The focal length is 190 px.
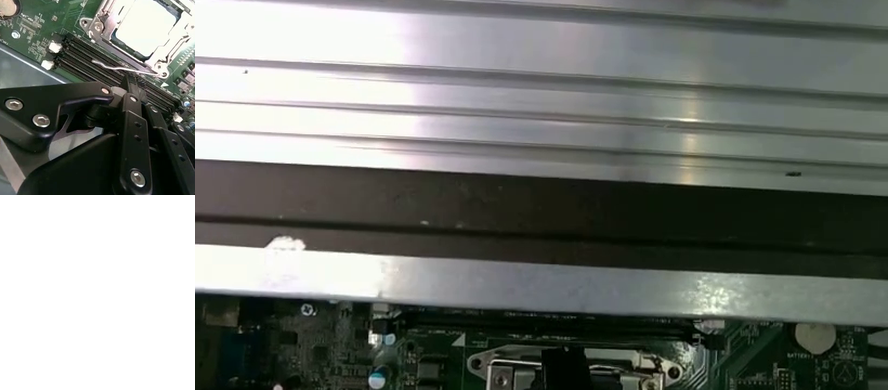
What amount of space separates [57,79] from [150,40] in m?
0.102

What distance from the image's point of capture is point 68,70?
0.203m

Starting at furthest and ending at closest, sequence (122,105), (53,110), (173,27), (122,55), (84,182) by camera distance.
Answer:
(122,55) > (173,27) > (122,105) > (53,110) > (84,182)

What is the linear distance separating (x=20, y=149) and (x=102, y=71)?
138mm

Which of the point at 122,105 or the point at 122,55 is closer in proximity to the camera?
the point at 122,105

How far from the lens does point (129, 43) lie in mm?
172

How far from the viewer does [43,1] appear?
17.2 cm

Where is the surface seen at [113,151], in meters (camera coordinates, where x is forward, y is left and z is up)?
(0.078, -0.007, -0.022)

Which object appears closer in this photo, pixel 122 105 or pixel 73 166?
pixel 73 166

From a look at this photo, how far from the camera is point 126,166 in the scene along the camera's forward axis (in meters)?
0.064

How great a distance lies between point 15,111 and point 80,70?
0.134 m

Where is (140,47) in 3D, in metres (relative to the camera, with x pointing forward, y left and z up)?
(0.173, -0.040, 0.046)

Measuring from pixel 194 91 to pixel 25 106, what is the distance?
0.181m

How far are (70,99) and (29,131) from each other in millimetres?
29

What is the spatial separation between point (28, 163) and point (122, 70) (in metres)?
0.145

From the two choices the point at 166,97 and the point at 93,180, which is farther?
the point at 166,97

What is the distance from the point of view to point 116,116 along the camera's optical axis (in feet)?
0.366

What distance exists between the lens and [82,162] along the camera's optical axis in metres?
0.068

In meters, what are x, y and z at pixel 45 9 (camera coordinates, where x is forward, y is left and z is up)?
(0.176, 0.047, 0.079)

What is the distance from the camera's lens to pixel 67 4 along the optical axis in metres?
0.170

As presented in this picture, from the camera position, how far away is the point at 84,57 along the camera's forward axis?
0.192 metres

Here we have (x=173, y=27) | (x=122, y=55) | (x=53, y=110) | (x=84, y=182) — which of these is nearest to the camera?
(x=84, y=182)

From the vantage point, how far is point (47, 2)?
172 millimetres
